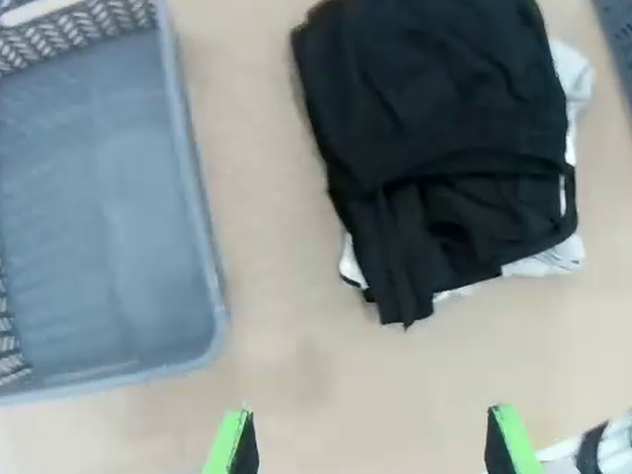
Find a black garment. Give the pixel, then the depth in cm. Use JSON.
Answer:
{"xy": [436, 118], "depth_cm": 35.6}

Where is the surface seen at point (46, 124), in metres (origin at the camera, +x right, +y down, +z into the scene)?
(-0.250, -0.106, 0.396)

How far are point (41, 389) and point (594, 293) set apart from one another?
1.569ft

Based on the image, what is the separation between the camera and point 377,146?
0.366m

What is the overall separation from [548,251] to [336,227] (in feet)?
0.604

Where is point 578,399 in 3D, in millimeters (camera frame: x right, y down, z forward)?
(255, 157, 409)

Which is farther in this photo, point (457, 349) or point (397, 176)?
point (457, 349)

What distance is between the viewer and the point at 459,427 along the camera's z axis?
40.0 cm

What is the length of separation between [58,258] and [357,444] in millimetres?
307

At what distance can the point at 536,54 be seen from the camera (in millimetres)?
344

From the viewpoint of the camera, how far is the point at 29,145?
0.393m

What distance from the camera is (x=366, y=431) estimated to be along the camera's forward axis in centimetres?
39.5

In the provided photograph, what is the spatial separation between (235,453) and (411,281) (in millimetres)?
260

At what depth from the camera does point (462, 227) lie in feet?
1.168

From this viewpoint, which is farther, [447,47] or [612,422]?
[612,422]

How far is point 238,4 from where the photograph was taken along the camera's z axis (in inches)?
16.65

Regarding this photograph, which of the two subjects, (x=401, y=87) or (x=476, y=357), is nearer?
(x=401, y=87)

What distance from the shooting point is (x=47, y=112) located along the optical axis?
0.397 metres
